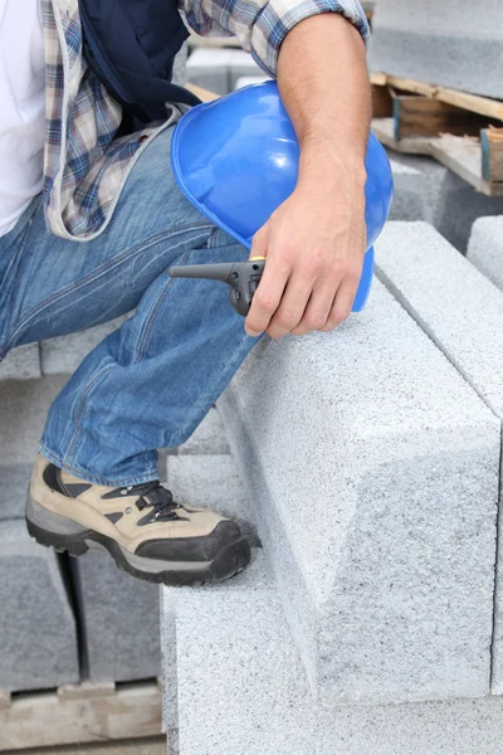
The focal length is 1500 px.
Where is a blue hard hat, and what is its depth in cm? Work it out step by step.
Location: (259, 167)
Edges: (176, 127), (382, 225)
Size in pixels = √((382 − 176)² + (225 − 127)²) = 228 px
Actual size ≈ 25.9 cm
Depth = focal length × actual size ÷ size in pixels = 1500 × 25.9 ÷ 228 = 170.4 cm
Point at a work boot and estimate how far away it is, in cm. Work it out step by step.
Location: (135, 527)
Edges: (29, 497), (248, 560)
Size in pixels = √((248 − 29)² + (560 − 497)²) = 228 px
Actual size ≈ 28.0 cm
Depth = focal length × actual size ÷ size in pixels = 1500 × 28.0 ÷ 228 = 184.2 cm
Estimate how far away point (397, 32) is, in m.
2.66
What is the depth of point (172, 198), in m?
1.78
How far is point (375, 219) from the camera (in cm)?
169.0
